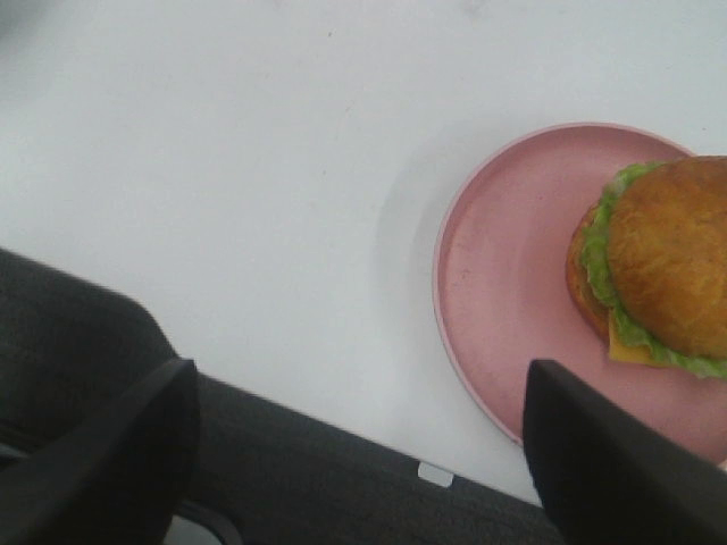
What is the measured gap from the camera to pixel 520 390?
319 mm

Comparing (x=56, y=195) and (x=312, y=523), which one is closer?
(x=56, y=195)

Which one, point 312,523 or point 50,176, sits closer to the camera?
point 50,176

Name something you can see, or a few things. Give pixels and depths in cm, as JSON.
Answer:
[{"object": "burger", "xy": [659, 267], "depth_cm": 23.5}, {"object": "pink plate", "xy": [500, 274], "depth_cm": 33.5}]

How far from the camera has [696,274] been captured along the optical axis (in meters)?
0.227

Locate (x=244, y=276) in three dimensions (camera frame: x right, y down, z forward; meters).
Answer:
(-0.069, 0.016, 0.332)

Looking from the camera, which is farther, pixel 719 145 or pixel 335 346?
pixel 719 145

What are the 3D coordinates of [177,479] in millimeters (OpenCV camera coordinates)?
(-34, 43, 106)

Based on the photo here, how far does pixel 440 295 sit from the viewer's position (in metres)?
0.326

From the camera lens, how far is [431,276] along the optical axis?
0.340 meters

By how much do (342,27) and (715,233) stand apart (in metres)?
0.271

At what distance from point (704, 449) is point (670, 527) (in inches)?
11.57

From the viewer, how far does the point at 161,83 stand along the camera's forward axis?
1.210 ft

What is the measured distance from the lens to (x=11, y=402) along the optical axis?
88.7 centimetres

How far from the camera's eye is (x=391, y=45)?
393 mm

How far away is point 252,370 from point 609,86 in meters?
0.305

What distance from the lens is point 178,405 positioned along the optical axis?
10.4 centimetres

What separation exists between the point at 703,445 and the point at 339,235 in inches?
9.24
